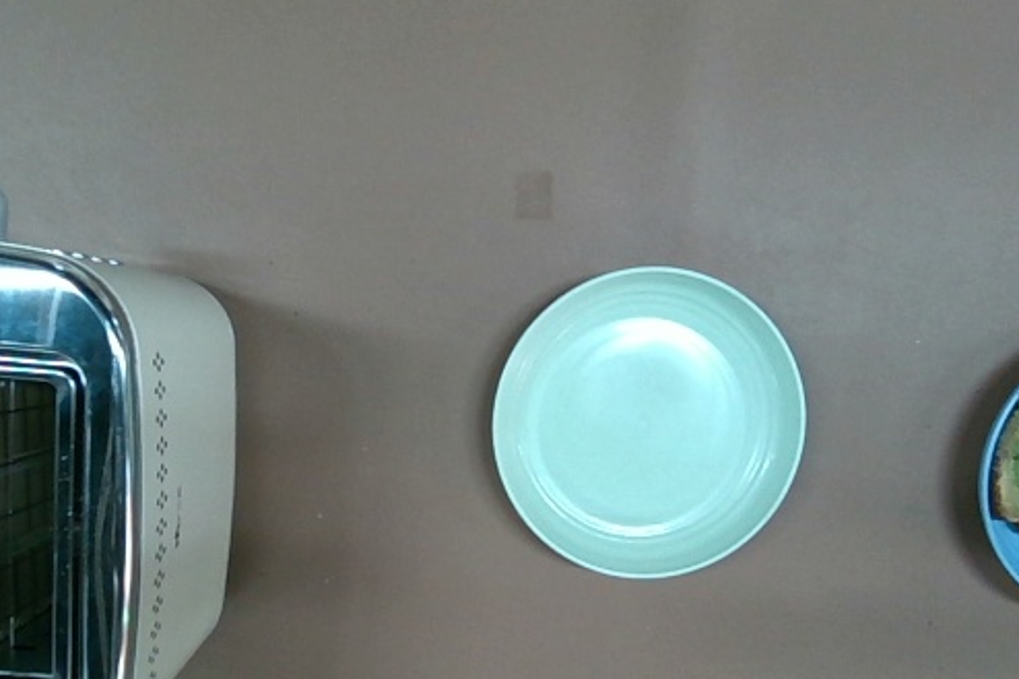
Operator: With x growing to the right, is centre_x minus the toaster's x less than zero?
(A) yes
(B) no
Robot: (B) no
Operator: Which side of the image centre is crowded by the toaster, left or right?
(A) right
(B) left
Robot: (B) left
